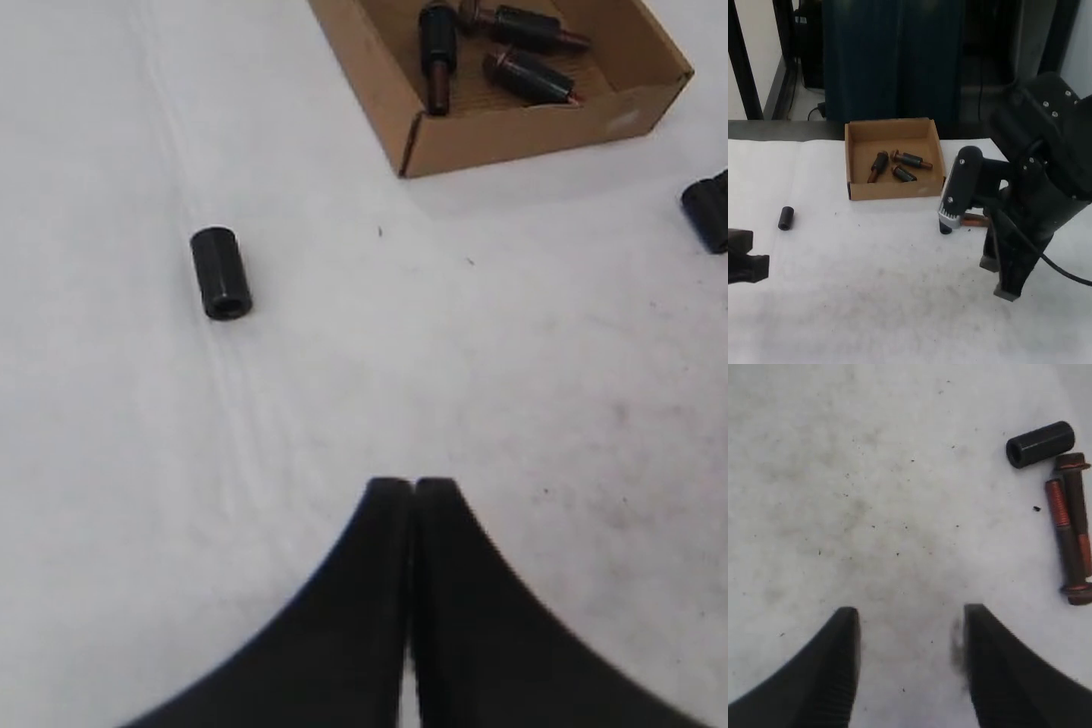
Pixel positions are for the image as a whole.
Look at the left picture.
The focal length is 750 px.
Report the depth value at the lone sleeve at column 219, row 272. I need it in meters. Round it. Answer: Estimated at 0.28 meters.
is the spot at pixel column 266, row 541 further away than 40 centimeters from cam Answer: no
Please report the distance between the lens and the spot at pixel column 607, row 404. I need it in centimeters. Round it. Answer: It's 30 centimeters away.
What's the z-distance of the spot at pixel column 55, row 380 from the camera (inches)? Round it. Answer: 11 inches or so.
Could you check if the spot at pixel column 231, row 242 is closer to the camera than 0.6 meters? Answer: yes
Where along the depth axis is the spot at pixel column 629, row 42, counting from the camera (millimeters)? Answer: It's roughly 384 millimeters from the lens.
